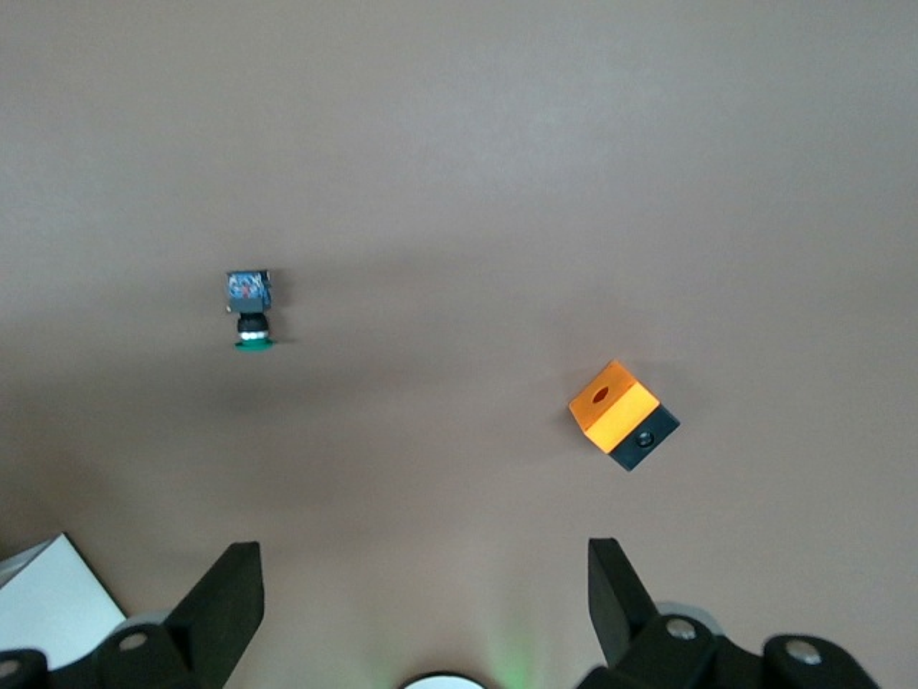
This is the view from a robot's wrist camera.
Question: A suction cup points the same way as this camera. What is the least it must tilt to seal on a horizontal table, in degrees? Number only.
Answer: 16

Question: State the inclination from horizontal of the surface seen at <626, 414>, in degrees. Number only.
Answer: 6

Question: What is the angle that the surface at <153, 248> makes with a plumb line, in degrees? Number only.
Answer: 90

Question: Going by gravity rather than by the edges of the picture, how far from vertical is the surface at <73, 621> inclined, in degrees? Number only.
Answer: 6

